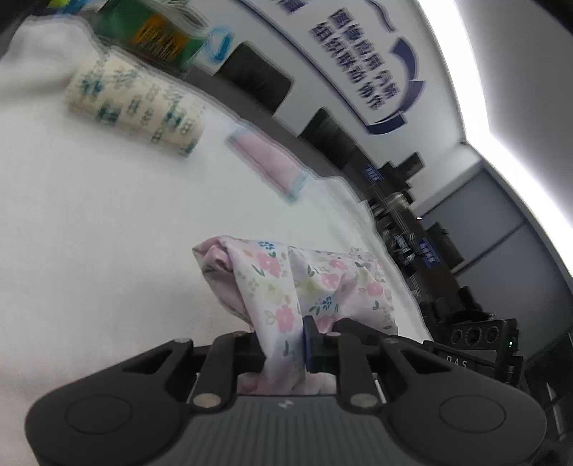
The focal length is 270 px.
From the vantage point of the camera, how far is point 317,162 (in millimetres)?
1047

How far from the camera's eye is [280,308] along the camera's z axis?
0.12 m

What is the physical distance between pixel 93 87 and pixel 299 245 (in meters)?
0.36

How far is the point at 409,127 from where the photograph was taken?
3.14 m

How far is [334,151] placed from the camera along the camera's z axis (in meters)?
1.80

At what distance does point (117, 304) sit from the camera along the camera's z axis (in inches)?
5.78

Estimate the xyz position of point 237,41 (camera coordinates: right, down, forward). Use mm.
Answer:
(-456, -1993, 1801)

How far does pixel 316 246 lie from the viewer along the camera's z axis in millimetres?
463

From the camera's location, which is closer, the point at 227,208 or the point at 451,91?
the point at 227,208

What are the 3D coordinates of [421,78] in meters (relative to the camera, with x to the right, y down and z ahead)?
(1.723, -2.290, 2.480)

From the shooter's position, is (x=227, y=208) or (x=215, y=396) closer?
(x=215, y=396)

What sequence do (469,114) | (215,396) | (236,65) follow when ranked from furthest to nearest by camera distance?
(469,114) → (236,65) → (215,396)

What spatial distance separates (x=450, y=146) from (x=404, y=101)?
1501 mm

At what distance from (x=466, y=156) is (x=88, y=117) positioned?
4.89 metres

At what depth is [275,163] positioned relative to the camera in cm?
48.6

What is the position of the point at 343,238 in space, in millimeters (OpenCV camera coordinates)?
(134, -44, 614)

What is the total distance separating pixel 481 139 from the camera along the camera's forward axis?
10.206ft

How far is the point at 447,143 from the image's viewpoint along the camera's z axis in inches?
138.24

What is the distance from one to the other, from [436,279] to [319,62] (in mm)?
2446

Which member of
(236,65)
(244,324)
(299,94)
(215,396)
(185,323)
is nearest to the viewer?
(215,396)

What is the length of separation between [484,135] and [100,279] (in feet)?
15.48

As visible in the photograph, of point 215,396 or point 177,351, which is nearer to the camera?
point 215,396

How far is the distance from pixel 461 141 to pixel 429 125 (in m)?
0.98
